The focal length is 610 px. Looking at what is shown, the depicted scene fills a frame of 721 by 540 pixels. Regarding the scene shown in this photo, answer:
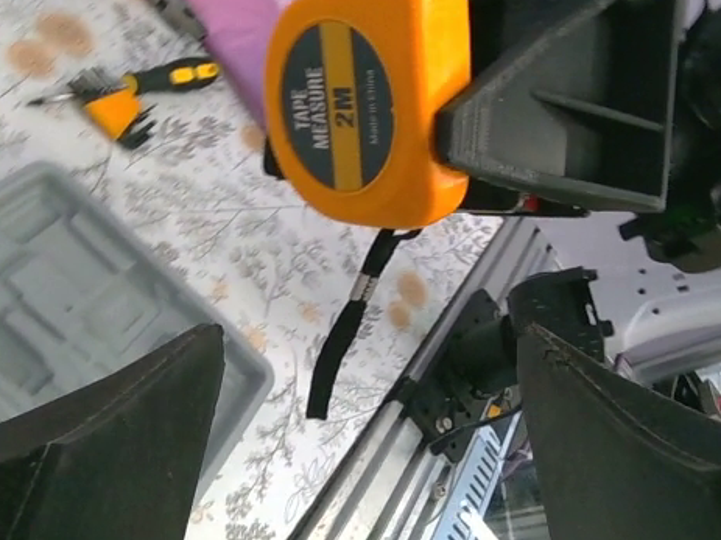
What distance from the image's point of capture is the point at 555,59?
150 millimetres

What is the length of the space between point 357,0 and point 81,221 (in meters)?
0.296

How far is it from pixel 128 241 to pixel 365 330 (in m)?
0.215

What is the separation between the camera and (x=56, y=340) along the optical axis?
333 mm

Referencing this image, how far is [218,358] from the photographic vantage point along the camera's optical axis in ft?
0.484

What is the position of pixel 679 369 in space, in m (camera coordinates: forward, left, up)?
(0.802, -0.432, -0.135)

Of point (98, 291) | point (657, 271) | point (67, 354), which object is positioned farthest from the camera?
point (657, 271)

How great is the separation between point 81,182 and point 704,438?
40.2 centimetres

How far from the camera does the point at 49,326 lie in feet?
1.088

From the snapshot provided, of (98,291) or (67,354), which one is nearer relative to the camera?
(67,354)

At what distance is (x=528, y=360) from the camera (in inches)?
5.36

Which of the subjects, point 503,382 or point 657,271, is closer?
point 657,271

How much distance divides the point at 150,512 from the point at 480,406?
19.36 inches

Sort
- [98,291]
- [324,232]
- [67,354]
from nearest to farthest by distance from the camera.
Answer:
[67,354]
[98,291]
[324,232]

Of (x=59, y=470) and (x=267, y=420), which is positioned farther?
(x=267, y=420)

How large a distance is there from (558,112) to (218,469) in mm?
289

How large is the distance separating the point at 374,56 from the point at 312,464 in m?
0.350

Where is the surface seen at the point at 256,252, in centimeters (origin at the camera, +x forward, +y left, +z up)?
(47.5, 8.1, 1.4)

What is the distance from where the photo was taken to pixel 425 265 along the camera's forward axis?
24.34 inches

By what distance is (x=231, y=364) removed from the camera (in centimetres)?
40.7

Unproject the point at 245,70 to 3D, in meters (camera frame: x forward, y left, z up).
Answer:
(0.520, 0.099, 0.171)

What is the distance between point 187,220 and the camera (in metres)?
0.444

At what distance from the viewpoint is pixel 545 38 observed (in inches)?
5.74
